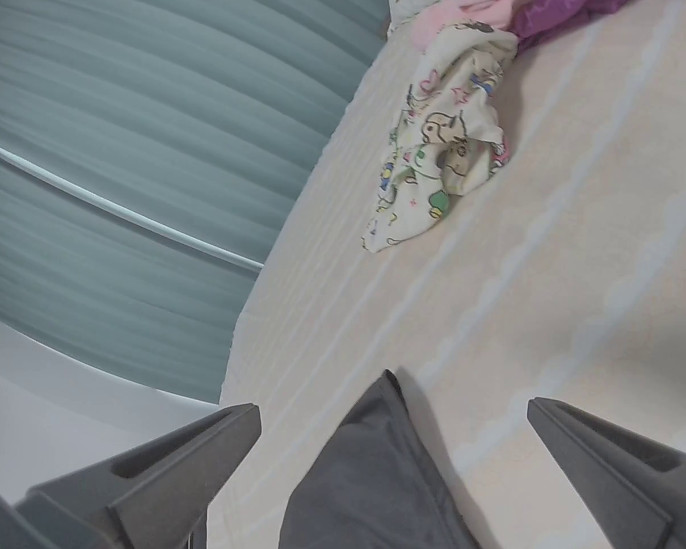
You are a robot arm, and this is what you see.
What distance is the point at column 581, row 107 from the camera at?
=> 16.3 cm
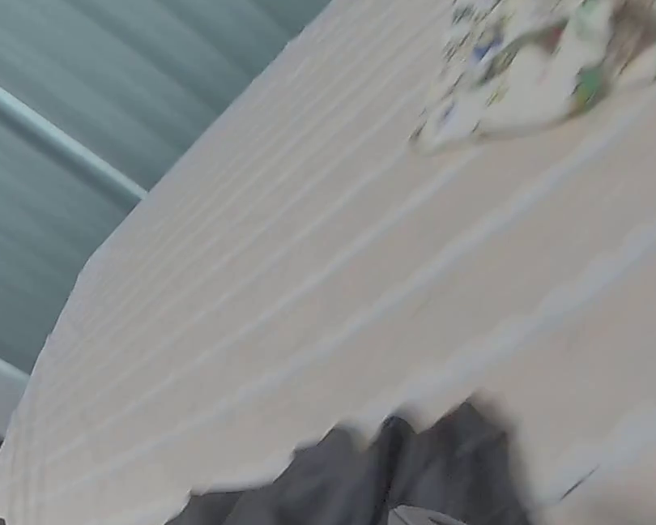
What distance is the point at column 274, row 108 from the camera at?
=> 82.5 cm
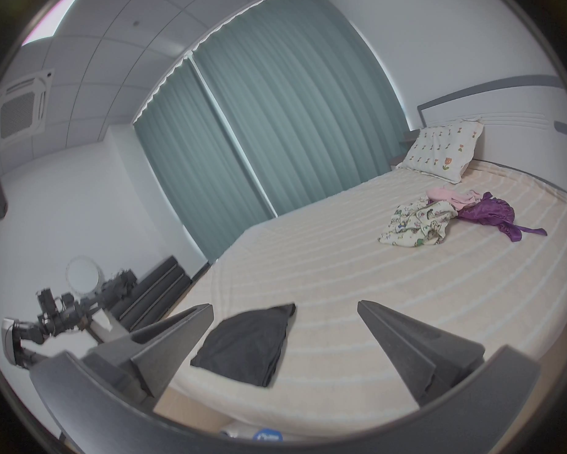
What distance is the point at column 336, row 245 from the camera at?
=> 68.5 cm
